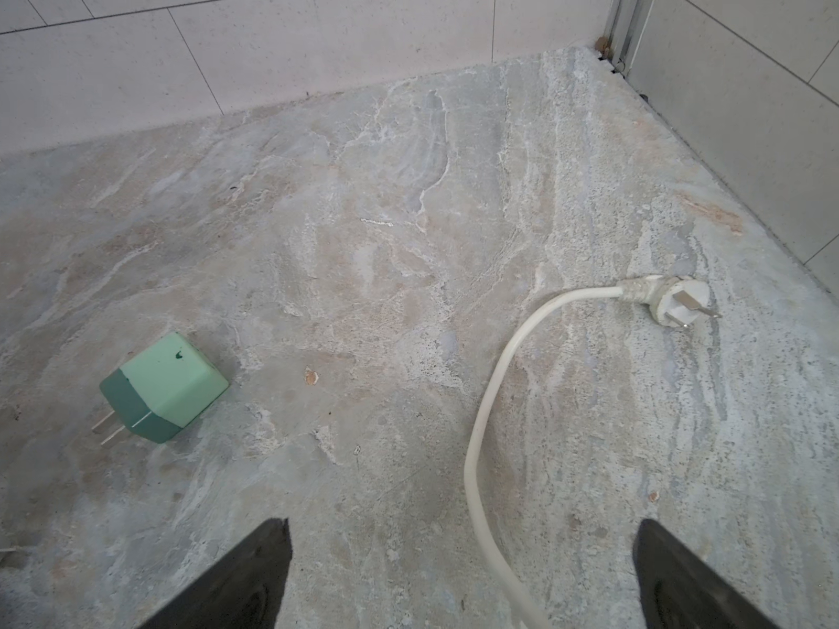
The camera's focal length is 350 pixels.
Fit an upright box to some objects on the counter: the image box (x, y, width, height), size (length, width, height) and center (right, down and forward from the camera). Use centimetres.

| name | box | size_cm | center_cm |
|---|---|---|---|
| green plug adapter | [93, 332, 136, 112] | [5.7, 4.3, 2.7] | [-14.3, 4.5, 21.3] |
| white power plug | [618, 275, 103, 54] | [5.4, 2.4, 3.0] | [15.2, -0.7, 20.8] |

